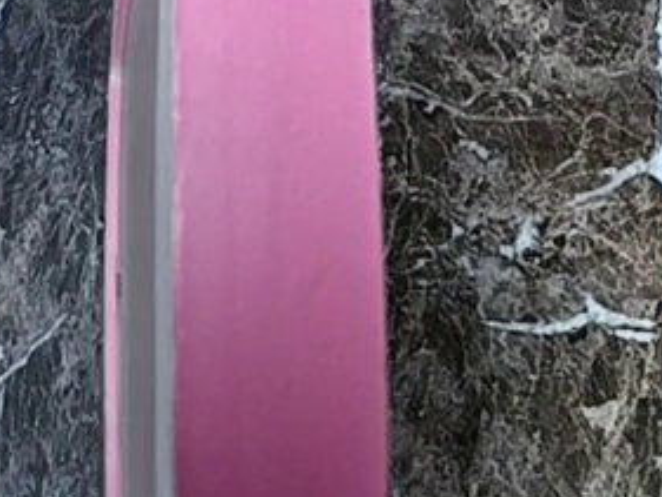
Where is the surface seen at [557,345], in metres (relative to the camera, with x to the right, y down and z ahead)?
(0.091, 0.038, 0.316)

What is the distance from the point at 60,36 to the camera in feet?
1.651

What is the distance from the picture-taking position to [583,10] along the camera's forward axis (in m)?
0.340

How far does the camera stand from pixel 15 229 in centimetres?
48.3

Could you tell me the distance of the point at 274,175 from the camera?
0.082 metres

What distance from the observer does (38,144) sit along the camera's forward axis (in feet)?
1.602

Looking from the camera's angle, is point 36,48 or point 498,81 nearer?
point 498,81

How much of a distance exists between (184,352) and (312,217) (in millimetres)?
19

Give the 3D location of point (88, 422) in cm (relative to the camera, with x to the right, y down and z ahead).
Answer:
(-13.2, 9.4, 42.0)

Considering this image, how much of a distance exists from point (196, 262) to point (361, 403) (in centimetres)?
2.2

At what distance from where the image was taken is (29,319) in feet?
1.506

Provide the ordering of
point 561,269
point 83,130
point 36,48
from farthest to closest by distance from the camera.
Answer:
point 36,48 > point 83,130 > point 561,269

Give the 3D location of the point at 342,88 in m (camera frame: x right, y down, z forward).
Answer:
(0.001, -0.017, 0.084)

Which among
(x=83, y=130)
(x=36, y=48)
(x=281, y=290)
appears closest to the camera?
(x=281, y=290)

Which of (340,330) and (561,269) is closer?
(340,330)

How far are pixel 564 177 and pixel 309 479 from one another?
275mm

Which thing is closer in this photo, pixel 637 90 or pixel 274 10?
pixel 274 10

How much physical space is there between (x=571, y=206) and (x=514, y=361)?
0.068 meters

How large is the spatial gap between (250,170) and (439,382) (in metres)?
0.268

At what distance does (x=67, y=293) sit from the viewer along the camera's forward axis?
1.472 feet

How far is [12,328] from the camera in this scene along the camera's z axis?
1.528ft

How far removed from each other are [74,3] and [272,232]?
18.95 inches

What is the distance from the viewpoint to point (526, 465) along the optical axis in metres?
0.310
